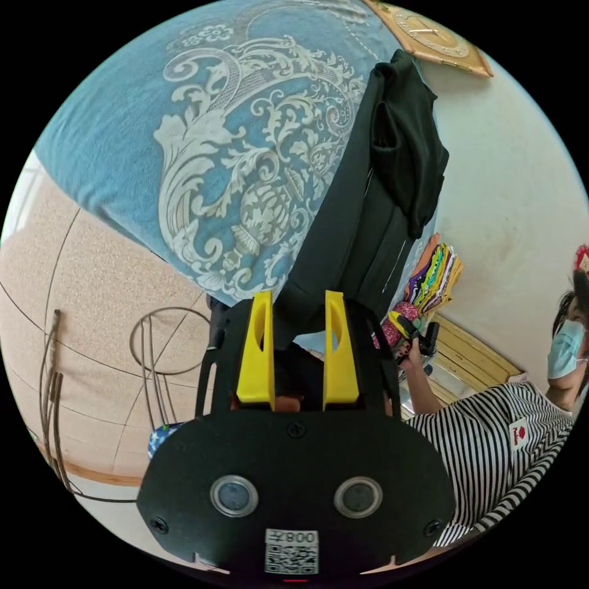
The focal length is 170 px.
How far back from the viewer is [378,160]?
352 mm

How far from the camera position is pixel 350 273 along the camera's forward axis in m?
0.55

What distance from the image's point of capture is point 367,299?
2.342 feet
